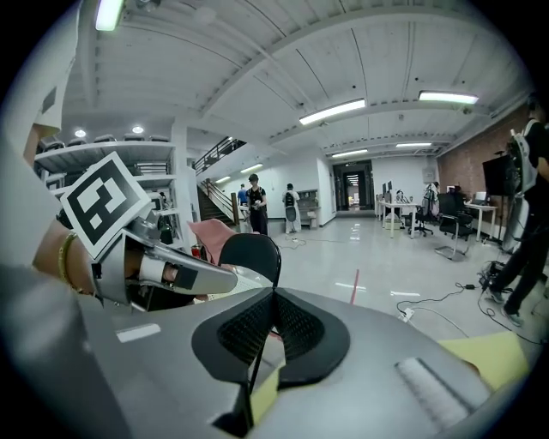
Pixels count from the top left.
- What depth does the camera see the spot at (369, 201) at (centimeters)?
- 471.1 cm
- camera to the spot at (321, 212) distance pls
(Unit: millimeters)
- 4049 mm
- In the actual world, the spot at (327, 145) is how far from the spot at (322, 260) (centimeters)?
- 406.5 cm
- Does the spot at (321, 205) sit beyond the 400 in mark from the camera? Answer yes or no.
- no
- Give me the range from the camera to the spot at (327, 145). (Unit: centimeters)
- 398.5 cm
